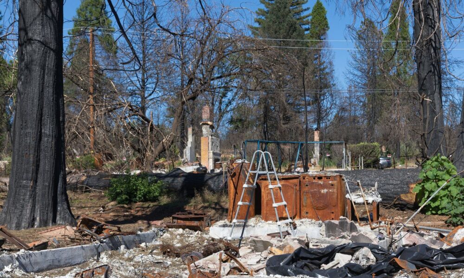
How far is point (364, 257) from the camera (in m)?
5.402
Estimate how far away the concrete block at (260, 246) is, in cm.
675.4
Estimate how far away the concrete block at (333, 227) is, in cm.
768.4
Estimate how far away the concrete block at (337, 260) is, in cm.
539.5
